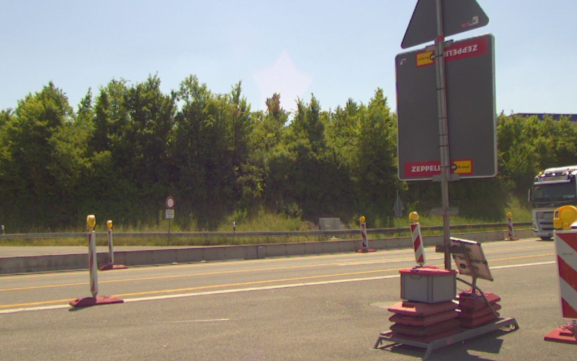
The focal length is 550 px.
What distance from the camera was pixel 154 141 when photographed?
4203 centimetres

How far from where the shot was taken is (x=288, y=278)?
12.8 meters

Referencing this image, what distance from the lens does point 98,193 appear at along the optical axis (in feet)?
131

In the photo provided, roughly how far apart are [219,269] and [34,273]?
18.8 feet

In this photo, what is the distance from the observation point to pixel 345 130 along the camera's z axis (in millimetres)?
49858

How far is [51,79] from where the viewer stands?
4256 cm

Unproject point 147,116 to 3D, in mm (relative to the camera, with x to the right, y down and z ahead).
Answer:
(-11197, -4874, 42749)

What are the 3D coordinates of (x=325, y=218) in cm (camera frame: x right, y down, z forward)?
(258, 260, 4003)

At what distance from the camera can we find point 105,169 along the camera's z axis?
39813mm

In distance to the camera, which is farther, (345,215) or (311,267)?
(345,215)

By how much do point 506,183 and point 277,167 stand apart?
2657 centimetres

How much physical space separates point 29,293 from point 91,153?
105 feet

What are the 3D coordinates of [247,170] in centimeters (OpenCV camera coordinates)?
(-320, -75, 4236)

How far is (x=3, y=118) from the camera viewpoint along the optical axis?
47.4 m

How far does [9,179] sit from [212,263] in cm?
2711

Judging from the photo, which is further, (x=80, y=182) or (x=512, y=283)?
(x=80, y=182)

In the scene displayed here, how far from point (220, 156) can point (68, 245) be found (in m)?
14.3

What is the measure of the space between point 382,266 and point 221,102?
28932 millimetres

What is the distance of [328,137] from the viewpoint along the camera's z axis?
45953mm

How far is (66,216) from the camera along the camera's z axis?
37.6 m

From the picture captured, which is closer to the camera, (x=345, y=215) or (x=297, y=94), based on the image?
(x=345, y=215)

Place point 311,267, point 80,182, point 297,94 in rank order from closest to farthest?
point 311,267 < point 80,182 < point 297,94

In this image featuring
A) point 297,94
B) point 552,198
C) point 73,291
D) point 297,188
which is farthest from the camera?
point 297,94
